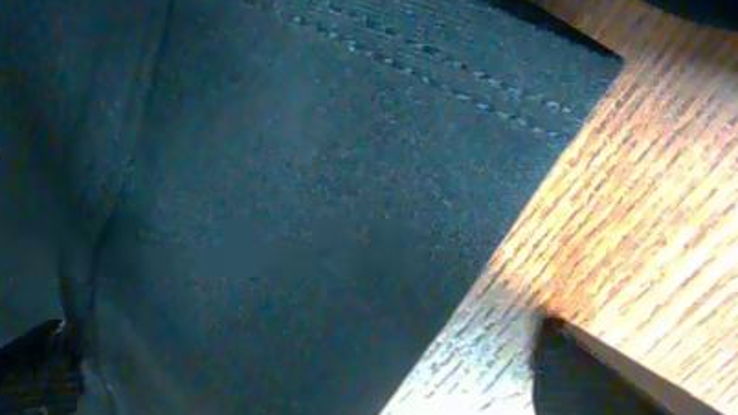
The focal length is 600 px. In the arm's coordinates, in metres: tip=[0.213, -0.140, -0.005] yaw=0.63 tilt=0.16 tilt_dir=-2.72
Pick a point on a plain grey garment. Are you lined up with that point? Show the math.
Plain grey garment: at (65, 61)
Spot straight below the gripper: (310, 332)
Error right in the picture ≈ -0.038 m
Error up in the picture ≈ 0.044 m
Picture right, in the arm's axes = (cos(yaw), sin(yaw)) = (cos(0.63), sin(0.63)) = (0.808, 0.589)
Picture up, in the arm's axes = (-sin(yaw), cos(yaw)) = (-0.589, 0.808)
Move = error right * picture right + error up * picture up = -0.038 * (0.808, 0.589) + 0.044 * (-0.589, 0.808) = (-0.057, 0.013) m
Target = tip + move = (0.213, -0.140) + (-0.057, 0.013) = (0.156, -0.127) m
Distance to move = sqrt((-0.057)^2 + 0.013^2) = 0.058 m
Lined up (within 0.02 m)? 0.058 >= 0.02, so no
